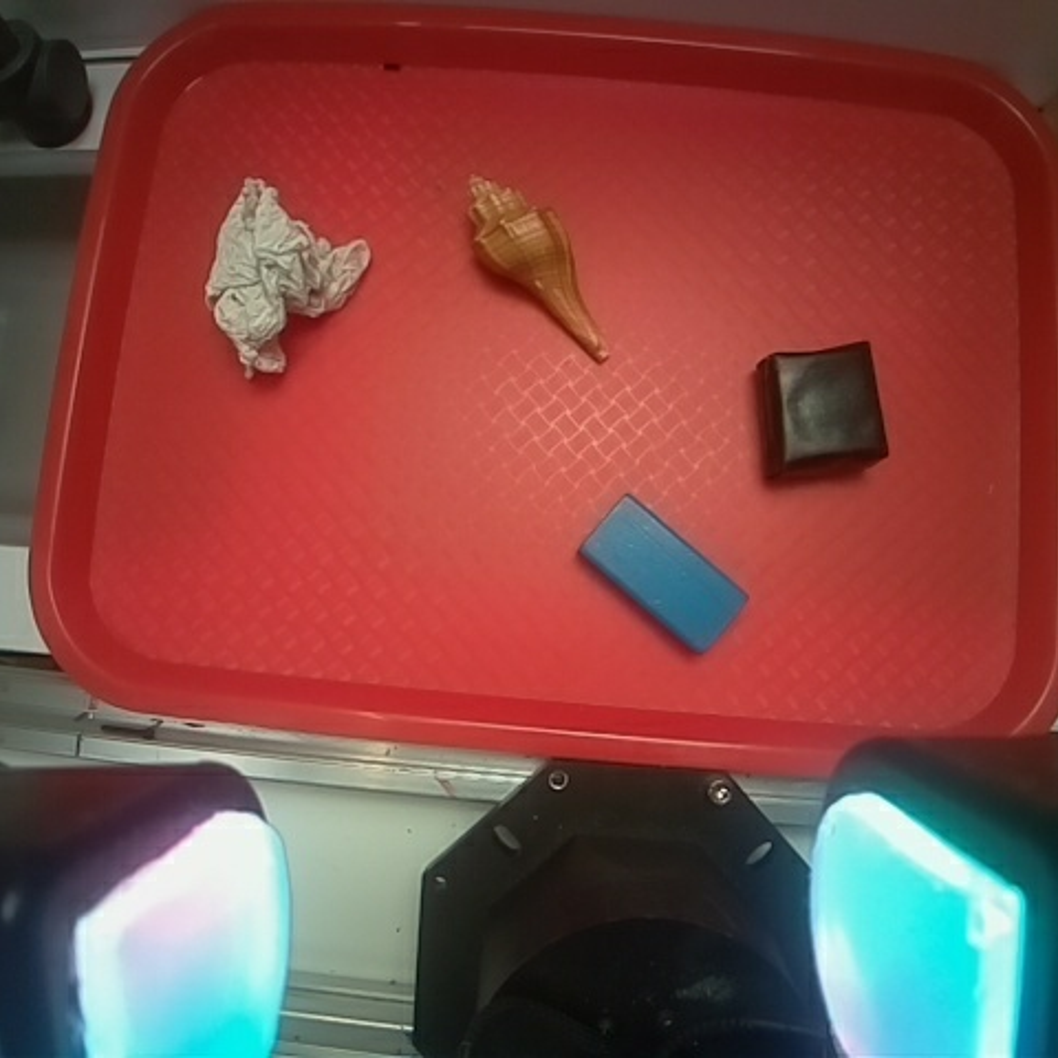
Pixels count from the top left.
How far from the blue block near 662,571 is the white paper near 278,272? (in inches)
About 7.4 inches apart.
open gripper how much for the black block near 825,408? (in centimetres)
Looks like 4.6 centimetres.
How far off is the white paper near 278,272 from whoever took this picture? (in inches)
The depth is 10.7 inches.
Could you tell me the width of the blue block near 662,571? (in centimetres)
3.1 centimetres or so.
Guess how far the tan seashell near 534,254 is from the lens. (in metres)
The tan seashell near 534,254 sits about 0.286 metres away.
